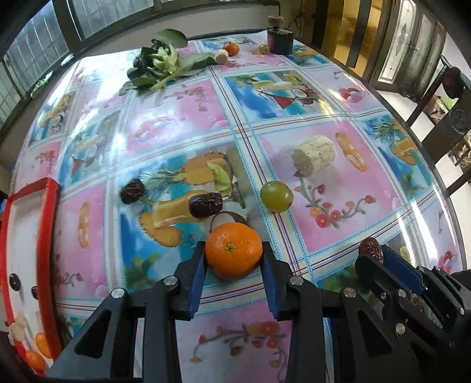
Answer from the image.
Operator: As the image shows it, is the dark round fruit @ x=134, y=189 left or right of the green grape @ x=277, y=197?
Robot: left
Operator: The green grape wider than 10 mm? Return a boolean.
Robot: true
